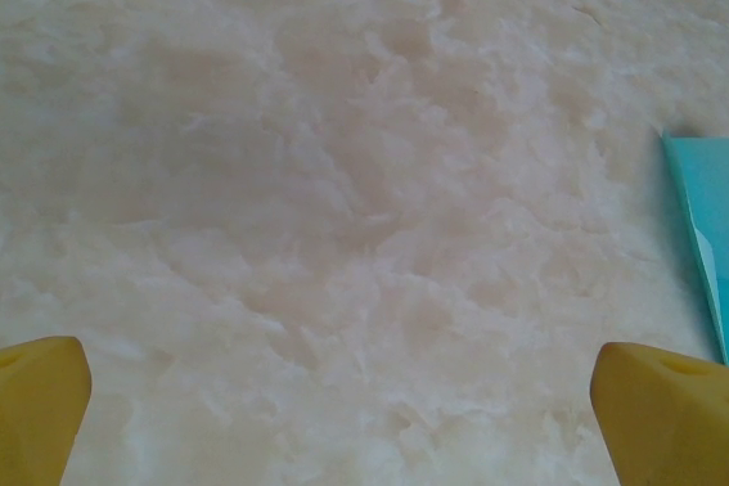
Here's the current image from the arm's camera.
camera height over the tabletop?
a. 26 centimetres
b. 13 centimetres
a. 26 centimetres
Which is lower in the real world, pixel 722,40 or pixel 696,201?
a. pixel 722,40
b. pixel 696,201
a. pixel 722,40
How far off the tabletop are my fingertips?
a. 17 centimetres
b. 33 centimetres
a. 17 centimetres
